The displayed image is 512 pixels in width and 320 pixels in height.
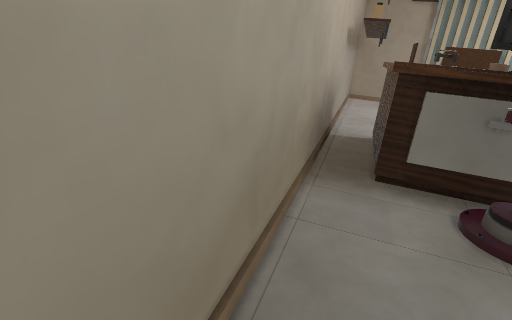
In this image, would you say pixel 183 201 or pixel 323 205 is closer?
pixel 183 201

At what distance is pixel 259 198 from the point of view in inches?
46.04

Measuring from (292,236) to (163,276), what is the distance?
968 mm

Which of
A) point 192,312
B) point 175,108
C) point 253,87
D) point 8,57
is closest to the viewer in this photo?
point 8,57

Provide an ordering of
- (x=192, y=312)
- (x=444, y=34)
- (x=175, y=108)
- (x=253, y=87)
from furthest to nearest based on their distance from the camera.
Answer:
(x=444, y=34)
(x=253, y=87)
(x=192, y=312)
(x=175, y=108)

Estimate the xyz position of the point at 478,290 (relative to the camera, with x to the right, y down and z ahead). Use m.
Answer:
(0.932, 0.547, 1.229)

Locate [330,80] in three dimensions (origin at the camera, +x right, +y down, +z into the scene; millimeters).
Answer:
(686, -732, 2701)

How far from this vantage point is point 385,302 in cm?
112.4

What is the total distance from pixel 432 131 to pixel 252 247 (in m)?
1.466

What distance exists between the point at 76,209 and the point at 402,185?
88.16 inches

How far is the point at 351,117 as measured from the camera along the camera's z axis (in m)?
4.529

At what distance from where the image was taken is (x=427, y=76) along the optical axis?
189.4 centimetres

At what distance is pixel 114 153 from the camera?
0.401m

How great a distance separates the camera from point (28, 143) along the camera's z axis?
29.2 centimetres

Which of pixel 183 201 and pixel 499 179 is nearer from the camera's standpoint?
pixel 183 201

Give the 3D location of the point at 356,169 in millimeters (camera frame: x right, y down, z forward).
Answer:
(835, 79, 2436)

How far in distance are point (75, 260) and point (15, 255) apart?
0.081 meters

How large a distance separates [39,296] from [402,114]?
214.4 centimetres

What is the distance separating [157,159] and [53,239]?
7.60 inches

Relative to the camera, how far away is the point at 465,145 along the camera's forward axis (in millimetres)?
1876

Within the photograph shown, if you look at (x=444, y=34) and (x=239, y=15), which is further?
(x=444, y=34)

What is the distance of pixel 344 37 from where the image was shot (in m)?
3.134

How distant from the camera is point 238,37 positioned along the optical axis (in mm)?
694
